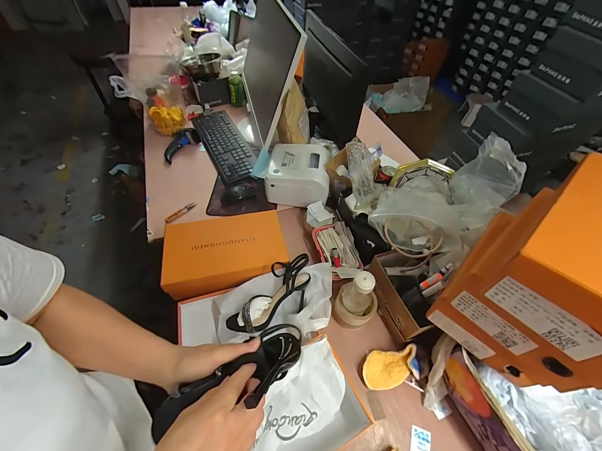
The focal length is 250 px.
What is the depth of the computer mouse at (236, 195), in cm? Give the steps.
Endpoints: (221, 200), (255, 187)
Physical size ≈ 12.0 cm
Size in pixels = √((255 - 221)² + (200 - 187)²) = 36 px
Depth = focal length · physical size / size in pixels = 250 · 12.0 / 36 = 83.3 cm
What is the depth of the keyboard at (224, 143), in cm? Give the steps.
Endpoints: (205, 112), (241, 179)
Physical size ≈ 28.9 cm
Size in pixels = √((241 - 205)² + (179 - 112)²) = 76 px
Depth = focal length · physical size / size in pixels = 250 · 28.9 / 76 = 95.1 cm
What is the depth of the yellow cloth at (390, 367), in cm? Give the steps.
Endpoints: (361, 374), (418, 374)
Physical size ≈ 12.0 cm
Size in pixels = 418 - 361 = 57 px
Depth = focal length · physical size / size in pixels = 250 · 12.0 / 57 = 52.6 cm
